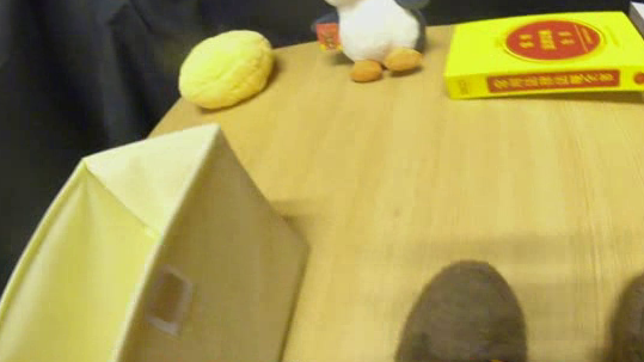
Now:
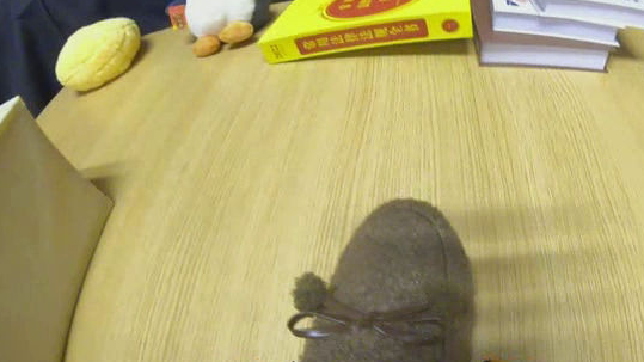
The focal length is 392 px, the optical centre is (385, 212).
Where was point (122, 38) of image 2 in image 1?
[260, 54]
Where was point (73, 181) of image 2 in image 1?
[275, 222]
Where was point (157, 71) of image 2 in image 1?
[305, 93]
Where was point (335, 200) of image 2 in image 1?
[580, 254]
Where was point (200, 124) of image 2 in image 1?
[396, 162]
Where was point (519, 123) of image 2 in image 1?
out of view
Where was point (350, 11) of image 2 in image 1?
[536, 51]
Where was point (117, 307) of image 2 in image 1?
out of view
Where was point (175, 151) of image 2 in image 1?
[374, 190]
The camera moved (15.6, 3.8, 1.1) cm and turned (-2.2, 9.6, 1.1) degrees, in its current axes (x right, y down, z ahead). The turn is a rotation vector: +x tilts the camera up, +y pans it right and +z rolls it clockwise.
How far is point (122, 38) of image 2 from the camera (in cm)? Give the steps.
Match in image 1: (260, 54)
Lens distortion: too large to triangulate
Depth by eye ≈ 50.4 cm
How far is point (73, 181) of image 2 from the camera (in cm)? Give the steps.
Match in image 1: (275, 222)
Lens distortion: too large to triangulate
Depth by eye ≈ 28.6 cm
